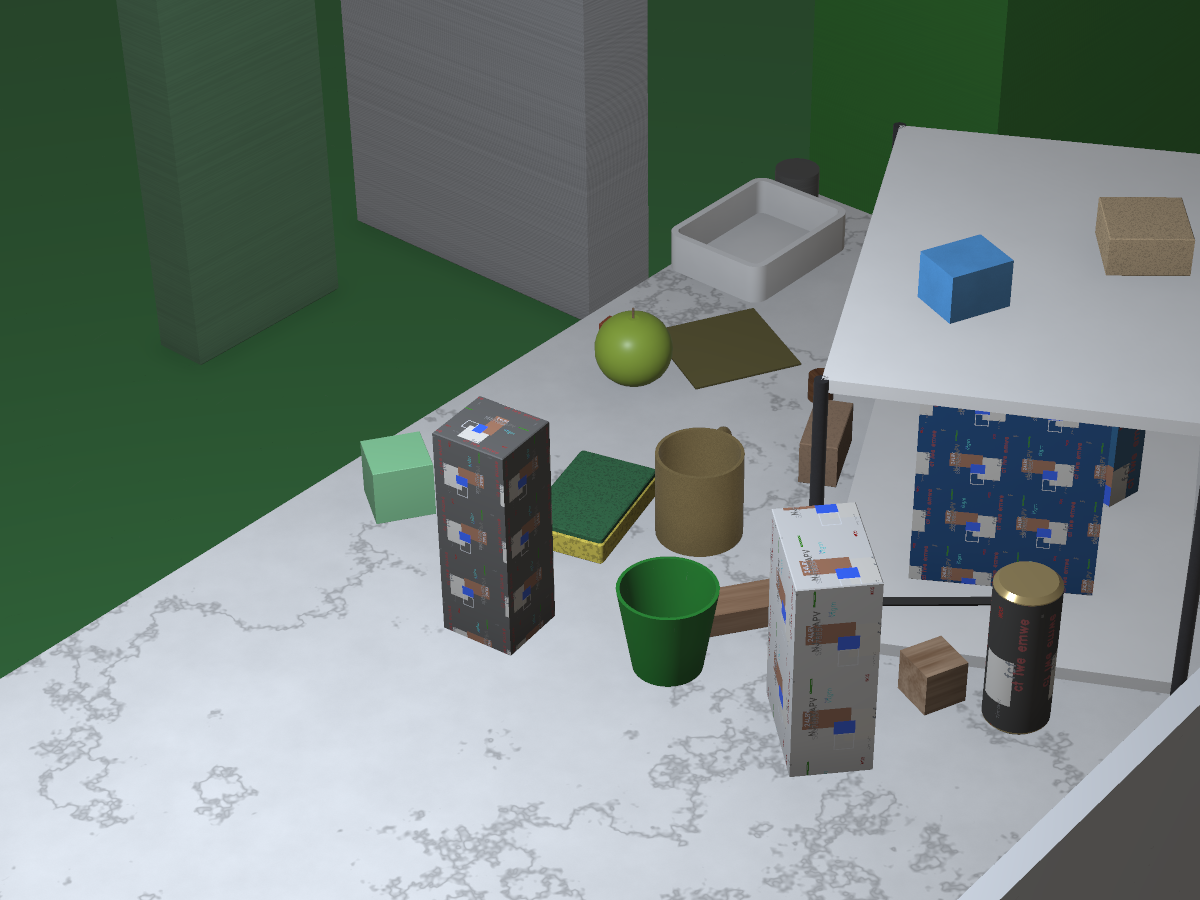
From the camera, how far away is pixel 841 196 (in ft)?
11.697

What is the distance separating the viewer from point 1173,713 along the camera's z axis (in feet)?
5.705

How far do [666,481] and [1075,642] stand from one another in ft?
1.185

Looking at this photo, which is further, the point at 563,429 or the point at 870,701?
the point at 563,429

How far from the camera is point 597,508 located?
87.14 inches

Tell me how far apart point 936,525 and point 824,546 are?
0.764 ft

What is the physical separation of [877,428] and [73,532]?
1334 mm

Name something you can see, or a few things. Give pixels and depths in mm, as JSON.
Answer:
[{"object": "tile", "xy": [728, 348], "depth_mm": 2468}, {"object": "box", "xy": [495, 524], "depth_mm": 2027}]

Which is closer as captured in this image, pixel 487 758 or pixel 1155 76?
pixel 487 758

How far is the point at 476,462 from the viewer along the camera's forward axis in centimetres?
200.4

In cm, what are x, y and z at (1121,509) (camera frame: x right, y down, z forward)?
(44.7, 5.1, 222.9)

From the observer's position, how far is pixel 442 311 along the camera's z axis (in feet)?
12.220

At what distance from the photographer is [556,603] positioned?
2.152 m

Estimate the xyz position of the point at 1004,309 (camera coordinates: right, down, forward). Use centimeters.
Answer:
(31.7, -11.0, 203.5)

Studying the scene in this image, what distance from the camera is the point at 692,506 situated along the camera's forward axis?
7.126 ft

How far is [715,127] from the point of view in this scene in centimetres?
417.7

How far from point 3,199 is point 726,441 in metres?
2.112

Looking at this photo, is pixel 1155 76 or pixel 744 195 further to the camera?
pixel 1155 76
